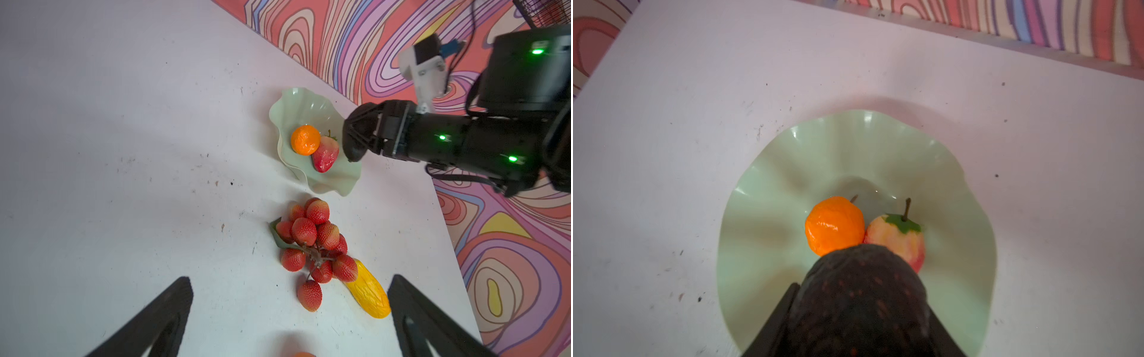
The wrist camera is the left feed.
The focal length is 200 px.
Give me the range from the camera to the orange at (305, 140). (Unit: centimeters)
39.8
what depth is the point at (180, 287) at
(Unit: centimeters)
8.6
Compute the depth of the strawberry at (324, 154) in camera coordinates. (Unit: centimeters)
41.8
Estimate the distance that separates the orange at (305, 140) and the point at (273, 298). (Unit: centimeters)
26.4
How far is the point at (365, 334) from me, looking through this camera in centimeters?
35.5
